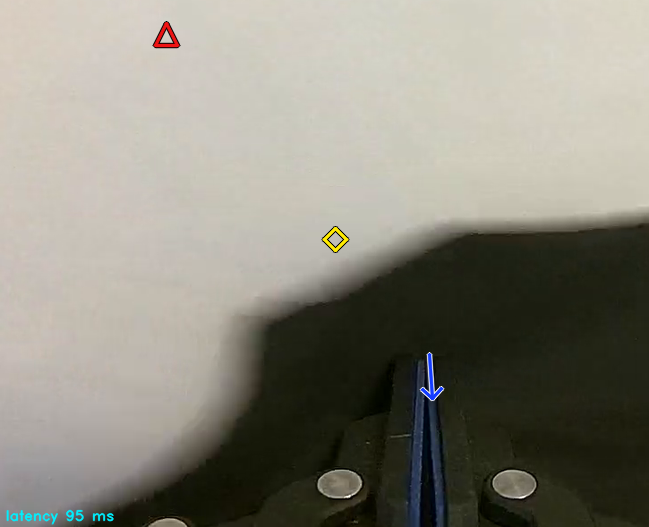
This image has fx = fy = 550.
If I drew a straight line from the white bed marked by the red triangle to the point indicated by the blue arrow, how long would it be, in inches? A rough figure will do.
5
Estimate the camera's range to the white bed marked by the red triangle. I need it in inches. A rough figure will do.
6
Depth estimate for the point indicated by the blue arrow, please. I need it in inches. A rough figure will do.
4
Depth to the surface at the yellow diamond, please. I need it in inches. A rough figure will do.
6
